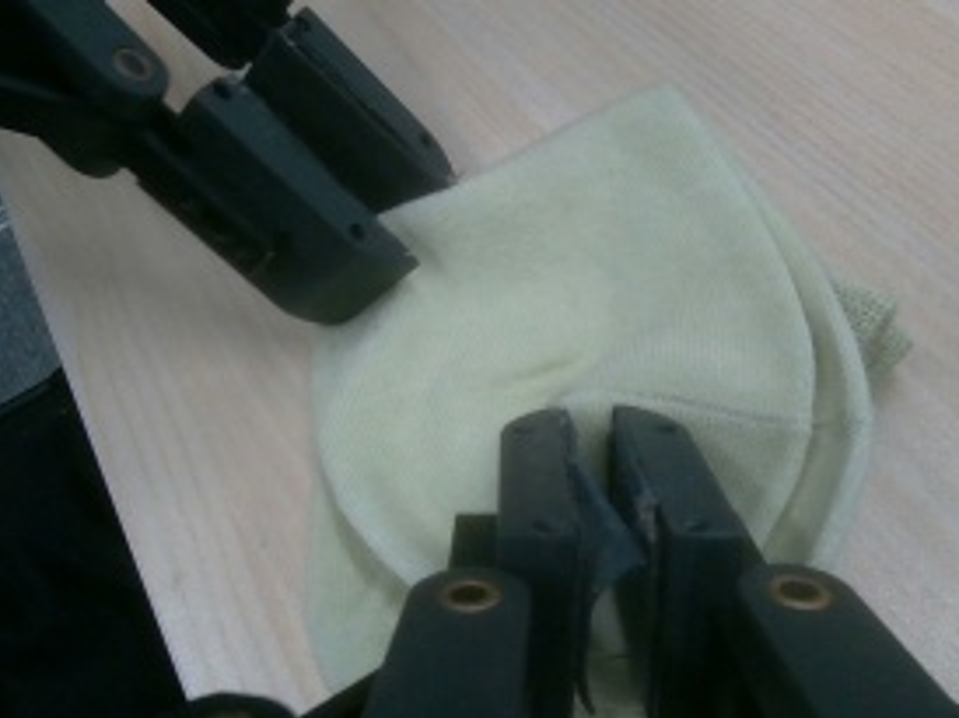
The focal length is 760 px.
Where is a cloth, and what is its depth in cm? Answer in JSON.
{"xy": [617, 281], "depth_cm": 10.8}
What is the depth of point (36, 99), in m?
0.100
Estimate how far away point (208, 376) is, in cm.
14.9
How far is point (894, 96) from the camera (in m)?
0.151
